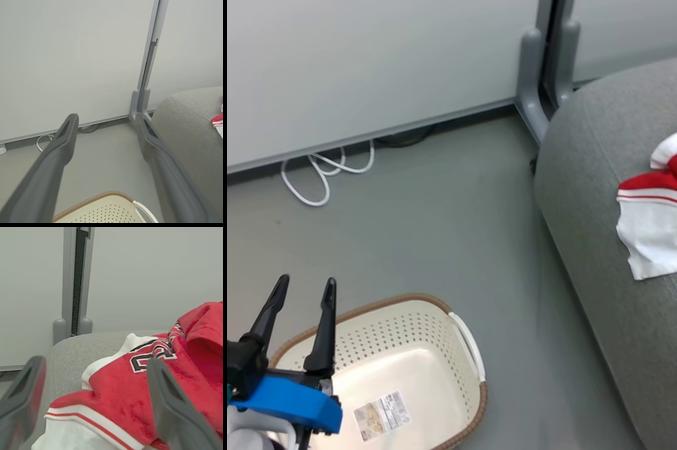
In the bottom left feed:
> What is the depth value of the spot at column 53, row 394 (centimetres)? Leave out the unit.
34.9
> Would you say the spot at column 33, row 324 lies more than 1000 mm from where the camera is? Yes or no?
no
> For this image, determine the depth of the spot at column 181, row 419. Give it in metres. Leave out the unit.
0.078
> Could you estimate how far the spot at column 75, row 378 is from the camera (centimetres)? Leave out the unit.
35.8
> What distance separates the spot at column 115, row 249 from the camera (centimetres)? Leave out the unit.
67.8
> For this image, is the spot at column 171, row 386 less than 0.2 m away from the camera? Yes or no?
yes
